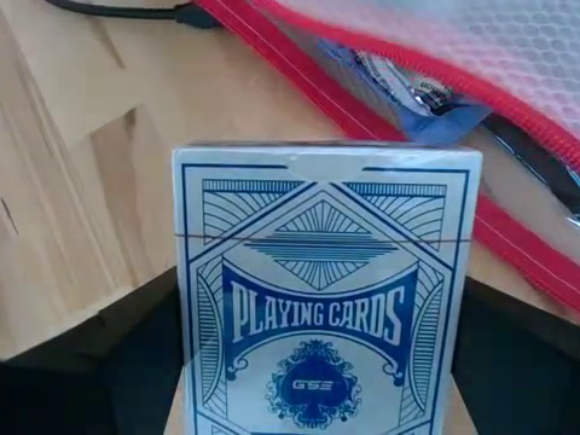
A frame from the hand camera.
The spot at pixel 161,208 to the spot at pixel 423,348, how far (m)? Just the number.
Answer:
0.133
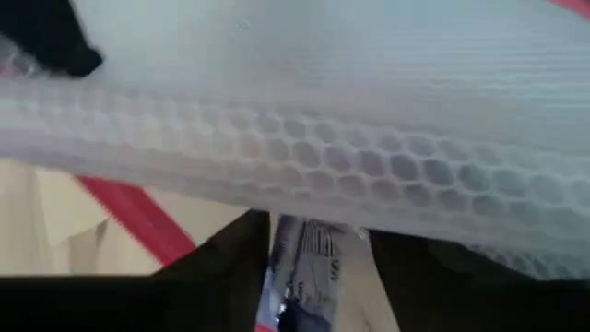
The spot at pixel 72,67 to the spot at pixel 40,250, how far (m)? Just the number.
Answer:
0.154
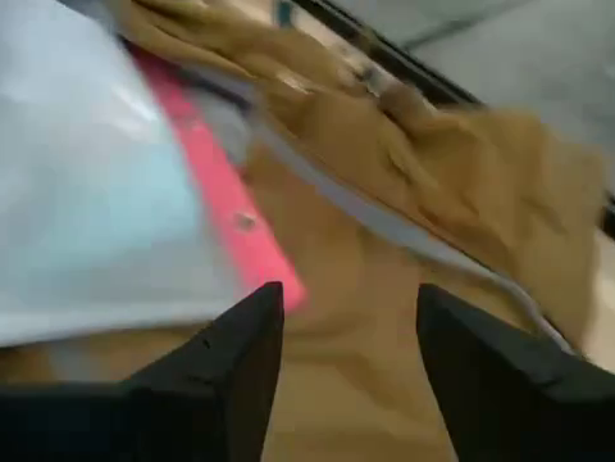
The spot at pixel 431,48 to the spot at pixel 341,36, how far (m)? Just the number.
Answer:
2.122
